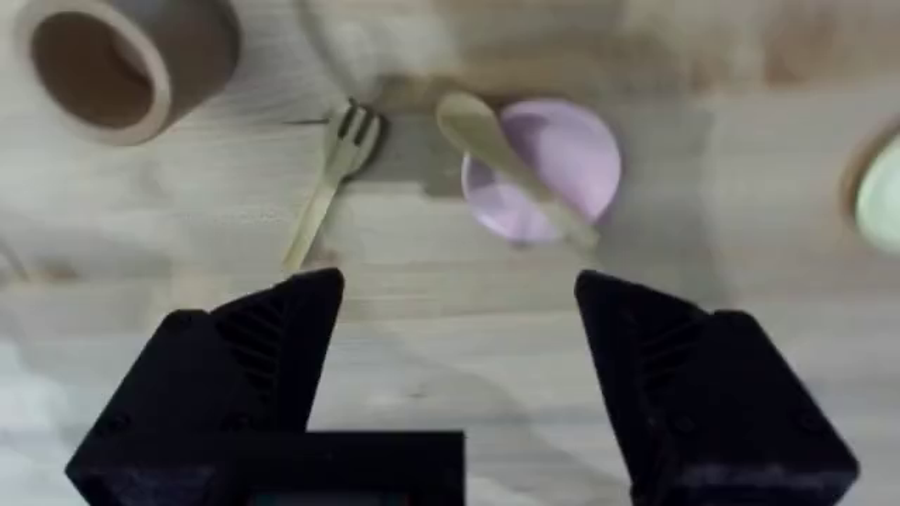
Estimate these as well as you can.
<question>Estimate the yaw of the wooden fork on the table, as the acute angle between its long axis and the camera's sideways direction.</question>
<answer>66°.</answer>
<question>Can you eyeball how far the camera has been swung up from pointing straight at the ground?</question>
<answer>35°.</answer>
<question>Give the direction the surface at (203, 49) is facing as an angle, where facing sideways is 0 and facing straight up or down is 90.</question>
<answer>3°.</answer>
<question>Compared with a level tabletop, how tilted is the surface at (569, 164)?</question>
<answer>3°.</answer>
